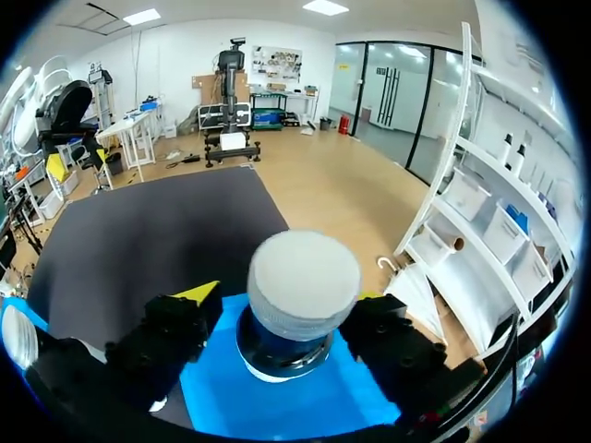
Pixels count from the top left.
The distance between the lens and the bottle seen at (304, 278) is 2.2 in.
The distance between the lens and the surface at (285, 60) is 125.6 in.
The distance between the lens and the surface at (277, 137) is 125.8 in.
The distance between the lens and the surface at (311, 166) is 94.3 in.
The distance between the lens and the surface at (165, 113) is 115.6 in.
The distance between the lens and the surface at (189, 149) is 103.1 in.
